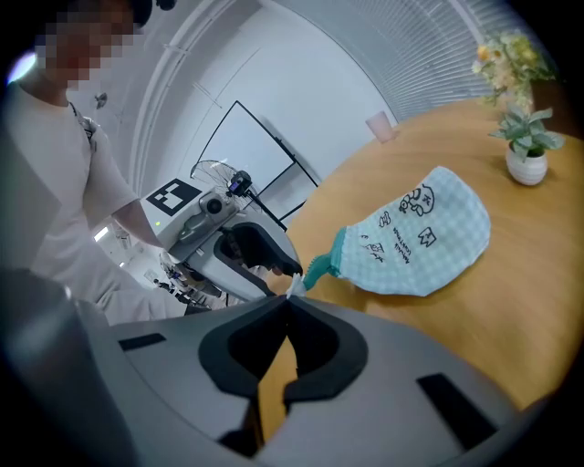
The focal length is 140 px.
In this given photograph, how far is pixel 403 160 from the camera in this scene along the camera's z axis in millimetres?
257

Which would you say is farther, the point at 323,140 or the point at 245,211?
the point at 323,140

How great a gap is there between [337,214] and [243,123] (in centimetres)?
159.6

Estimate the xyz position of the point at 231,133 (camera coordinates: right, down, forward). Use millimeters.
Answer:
(-682, -1122, 1333)

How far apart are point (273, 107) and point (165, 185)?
1831 mm

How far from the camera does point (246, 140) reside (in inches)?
53.99

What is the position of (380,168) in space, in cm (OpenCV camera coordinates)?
(24.0, -16.8, 31.5)

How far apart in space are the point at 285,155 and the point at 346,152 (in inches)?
28.85

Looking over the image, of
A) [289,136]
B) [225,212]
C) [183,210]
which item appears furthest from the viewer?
[289,136]

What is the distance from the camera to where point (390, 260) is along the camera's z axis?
13.9 centimetres

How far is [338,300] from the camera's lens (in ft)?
0.56

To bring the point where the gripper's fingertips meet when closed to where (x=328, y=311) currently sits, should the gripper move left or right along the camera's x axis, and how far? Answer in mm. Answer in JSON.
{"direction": "right", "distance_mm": 32}

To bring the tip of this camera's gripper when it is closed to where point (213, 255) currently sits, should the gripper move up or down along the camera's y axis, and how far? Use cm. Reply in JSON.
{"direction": "up", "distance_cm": 2.9}

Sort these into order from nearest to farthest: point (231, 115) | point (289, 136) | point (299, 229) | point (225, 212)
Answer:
point (225, 212) < point (299, 229) < point (231, 115) < point (289, 136)

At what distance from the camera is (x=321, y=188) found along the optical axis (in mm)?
521

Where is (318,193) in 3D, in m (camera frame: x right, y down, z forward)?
(0.106, -0.138, 0.500)

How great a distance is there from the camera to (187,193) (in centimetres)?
14.1

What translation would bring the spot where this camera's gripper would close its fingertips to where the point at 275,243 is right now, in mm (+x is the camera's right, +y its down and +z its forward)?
(-9, -39, 37)

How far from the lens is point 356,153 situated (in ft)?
1.71

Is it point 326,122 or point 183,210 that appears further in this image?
point 326,122

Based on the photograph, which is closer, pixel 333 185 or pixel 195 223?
pixel 195 223

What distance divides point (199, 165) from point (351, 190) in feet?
6.88

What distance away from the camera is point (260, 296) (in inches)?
4.01

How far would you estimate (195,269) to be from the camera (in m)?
0.11

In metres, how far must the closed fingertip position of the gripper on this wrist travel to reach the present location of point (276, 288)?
0.19

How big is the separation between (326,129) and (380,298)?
5.782 feet

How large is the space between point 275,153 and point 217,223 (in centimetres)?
152.0
